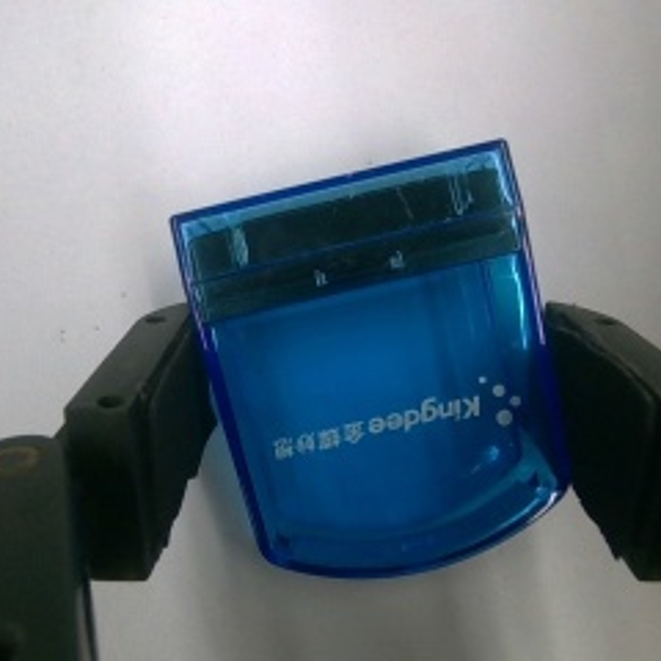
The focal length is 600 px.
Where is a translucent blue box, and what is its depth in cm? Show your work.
Location: (359, 279)
Edge pixels: (338, 180), (428, 566)
Apparent size = sqrt((428 - 338)^2 + (566 - 180)^2) = 396 px
Real size ≈ 5.5 cm
Distance = focal length * real size / apparent size = 600 * 5.5 / 396 = 8.3 cm
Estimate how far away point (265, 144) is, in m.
0.107
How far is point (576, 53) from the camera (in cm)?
10.8
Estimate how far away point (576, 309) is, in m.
0.087
